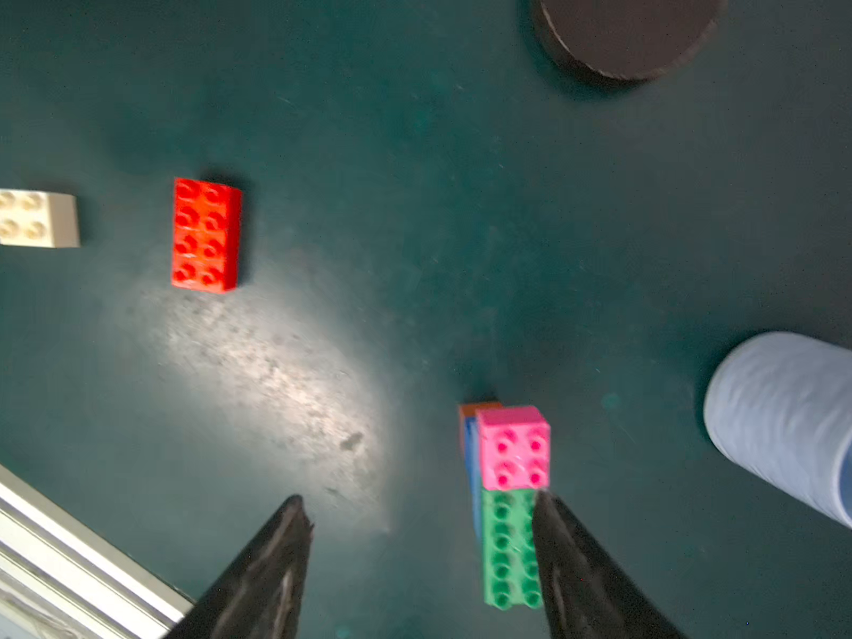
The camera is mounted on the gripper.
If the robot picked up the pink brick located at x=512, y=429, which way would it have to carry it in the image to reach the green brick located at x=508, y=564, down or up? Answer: Down
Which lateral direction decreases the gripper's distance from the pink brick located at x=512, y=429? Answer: Right
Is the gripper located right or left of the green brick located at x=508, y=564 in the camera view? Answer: Left
